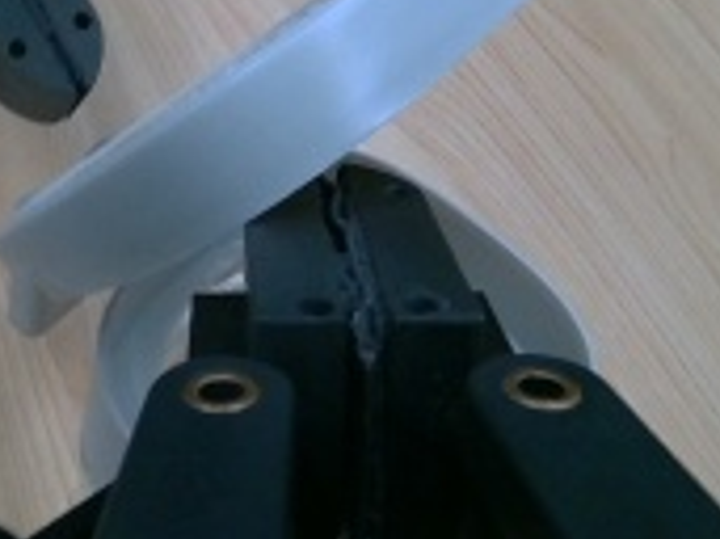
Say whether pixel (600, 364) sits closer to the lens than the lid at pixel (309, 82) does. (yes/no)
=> no
